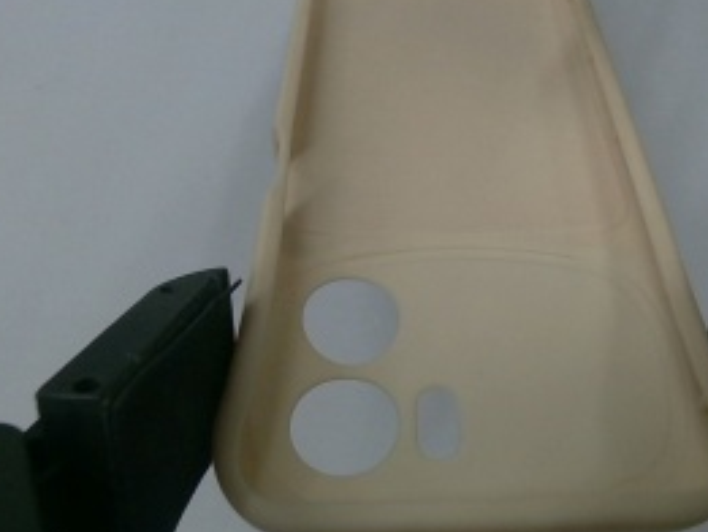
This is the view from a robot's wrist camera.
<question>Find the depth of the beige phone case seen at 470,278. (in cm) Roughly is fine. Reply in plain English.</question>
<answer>The distance between the lens and the beige phone case seen at 470,278 is 10 cm.</answer>
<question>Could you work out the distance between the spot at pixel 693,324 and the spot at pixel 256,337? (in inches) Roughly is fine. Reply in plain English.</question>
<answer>Going straight from the spot at pixel 693,324 to the spot at pixel 256,337 covers 3 in.</answer>
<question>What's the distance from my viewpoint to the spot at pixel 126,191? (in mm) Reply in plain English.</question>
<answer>The depth of the spot at pixel 126,191 is 272 mm.</answer>
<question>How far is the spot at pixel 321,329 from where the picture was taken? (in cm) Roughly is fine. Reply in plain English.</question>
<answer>From the lens, the spot at pixel 321,329 is about 22 cm away.</answer>
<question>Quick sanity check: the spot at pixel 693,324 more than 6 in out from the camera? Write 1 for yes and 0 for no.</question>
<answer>0</answer>
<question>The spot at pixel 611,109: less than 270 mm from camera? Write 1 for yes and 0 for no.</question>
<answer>1</answer>
